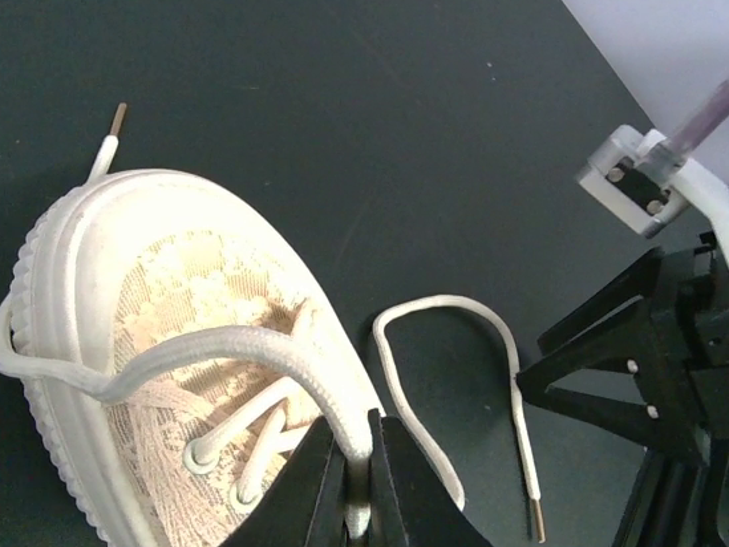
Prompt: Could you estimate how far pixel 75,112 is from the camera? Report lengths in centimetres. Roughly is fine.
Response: About 20 cm

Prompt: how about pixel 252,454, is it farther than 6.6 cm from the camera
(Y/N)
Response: Y

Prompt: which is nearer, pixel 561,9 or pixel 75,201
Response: Pixel 75,201

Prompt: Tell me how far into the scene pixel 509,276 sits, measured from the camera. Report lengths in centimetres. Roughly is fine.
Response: About 32 cm

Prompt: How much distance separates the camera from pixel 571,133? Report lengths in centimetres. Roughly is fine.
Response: About 44 cm

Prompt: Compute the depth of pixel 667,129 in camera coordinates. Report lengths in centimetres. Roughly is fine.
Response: About 58 cm

